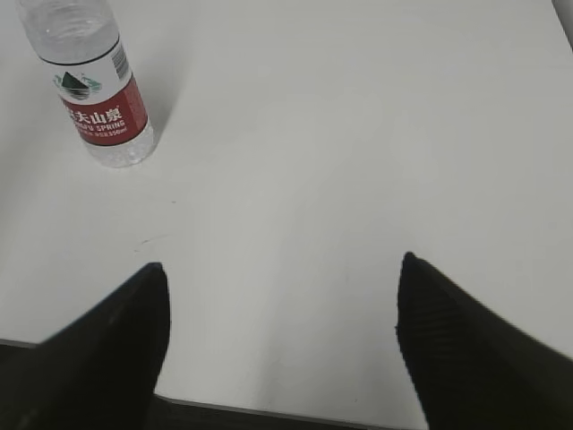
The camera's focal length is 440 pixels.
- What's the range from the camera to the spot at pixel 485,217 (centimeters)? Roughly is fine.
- Around 40 cm.
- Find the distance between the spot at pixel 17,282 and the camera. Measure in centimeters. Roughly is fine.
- Around 36 cm.
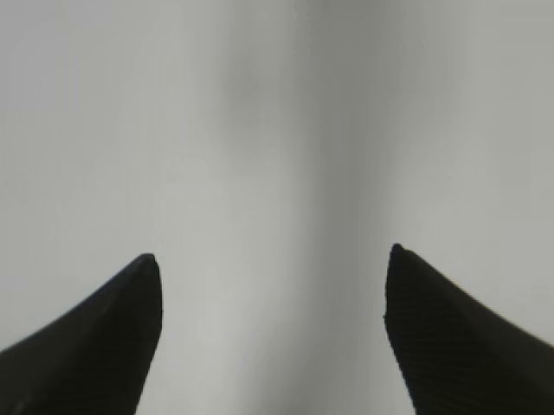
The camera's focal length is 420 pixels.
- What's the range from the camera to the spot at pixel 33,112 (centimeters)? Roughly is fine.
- Around 25 cm.
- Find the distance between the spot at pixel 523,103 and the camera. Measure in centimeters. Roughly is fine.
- Around 24 cm.
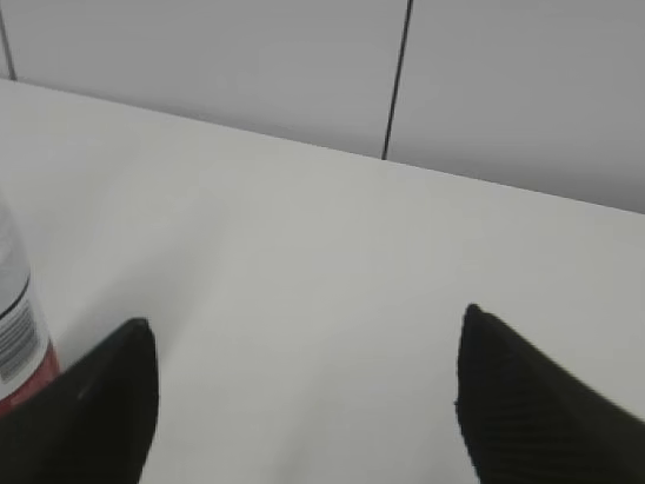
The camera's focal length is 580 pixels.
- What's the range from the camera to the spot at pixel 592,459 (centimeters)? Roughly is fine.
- Around 7 cm.
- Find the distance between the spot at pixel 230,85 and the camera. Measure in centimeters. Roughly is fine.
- Around 57 cm.
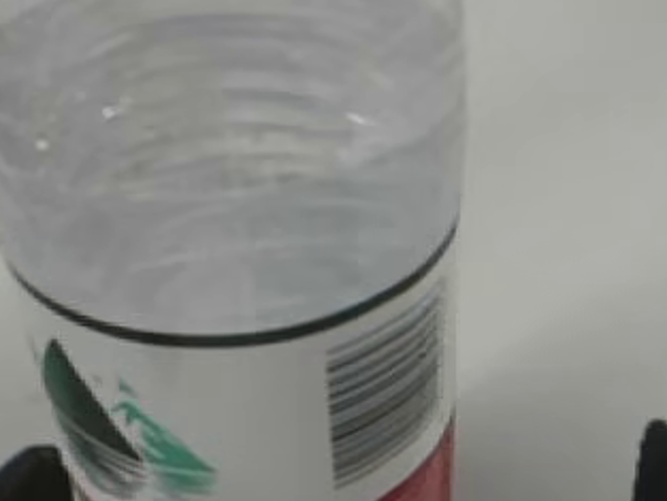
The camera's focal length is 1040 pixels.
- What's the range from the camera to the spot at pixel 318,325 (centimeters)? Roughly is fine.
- Around 12 cm.
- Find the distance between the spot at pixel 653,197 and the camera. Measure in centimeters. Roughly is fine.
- Around 36 cm.
